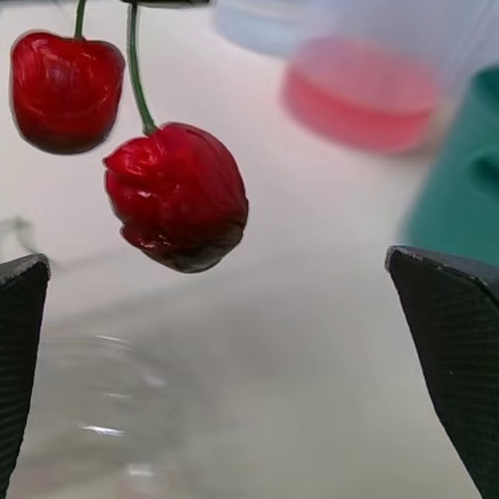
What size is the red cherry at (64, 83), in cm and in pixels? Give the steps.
Physical size: about 2.6 cm
Opposite edges: (53, 153), (72, 37)
Size in the image = sqrt((72 - 53)^2 + (153 - 37)^2) = 118 px
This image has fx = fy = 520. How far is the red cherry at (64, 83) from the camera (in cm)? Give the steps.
Depth = focal length * physical size / size in the image = 520 * 2.6 / 118 = 11.5 cm
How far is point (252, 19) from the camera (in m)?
0.694
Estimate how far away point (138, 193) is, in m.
0.108
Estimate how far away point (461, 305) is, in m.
0.078
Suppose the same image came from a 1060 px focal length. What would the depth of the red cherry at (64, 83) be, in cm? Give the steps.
Depth = focal length * physical size / size in the image = 1060 * 2.6 / 118 = 23.4 cm
